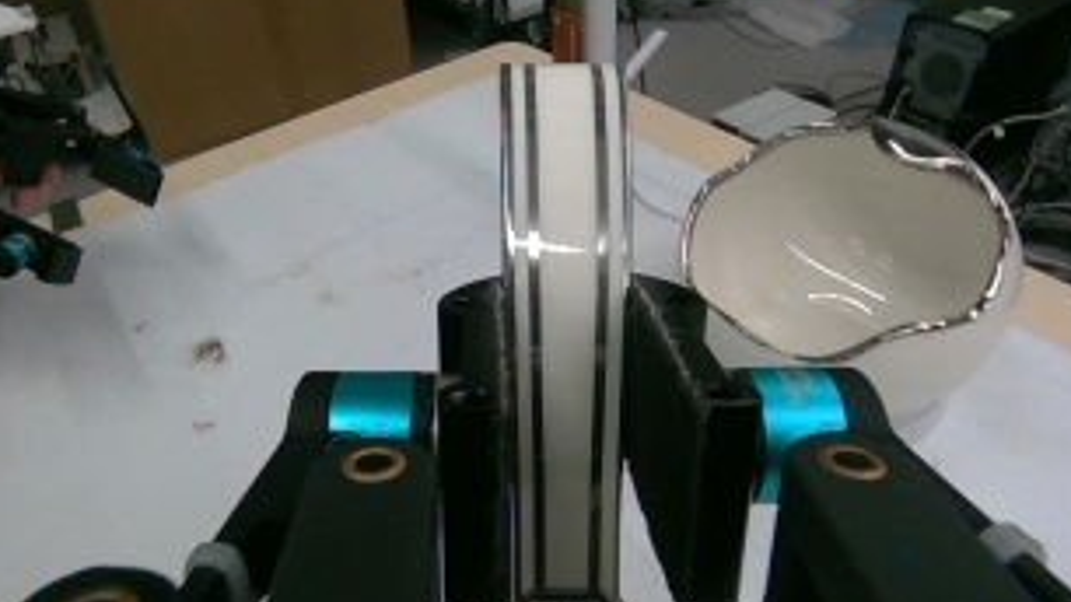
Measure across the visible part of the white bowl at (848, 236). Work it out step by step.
True size ≈ 12.9 cm
Edge pixels: (698, 200), (1009, 316)
Size in pixels = √((1009 - 698)² + (316 - 200)²) = 332 px
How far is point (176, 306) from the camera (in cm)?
45.3
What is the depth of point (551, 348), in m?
0.090
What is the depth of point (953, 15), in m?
1.383
